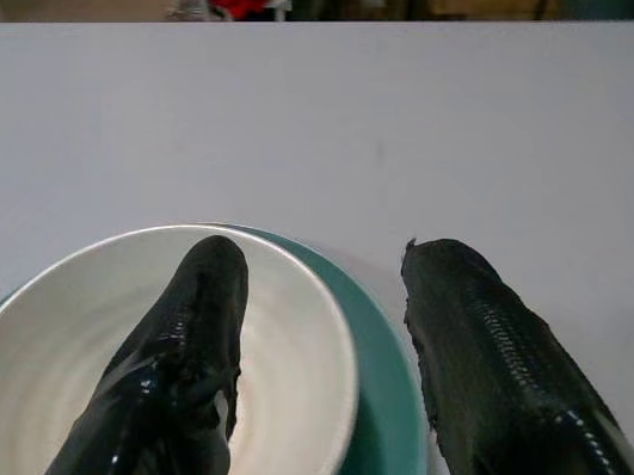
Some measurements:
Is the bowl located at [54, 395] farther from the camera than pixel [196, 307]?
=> yes
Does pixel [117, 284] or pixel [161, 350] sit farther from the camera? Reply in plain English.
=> Pixel [117, 284] sits farther back.
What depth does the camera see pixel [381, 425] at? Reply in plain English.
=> That's 0.175m.
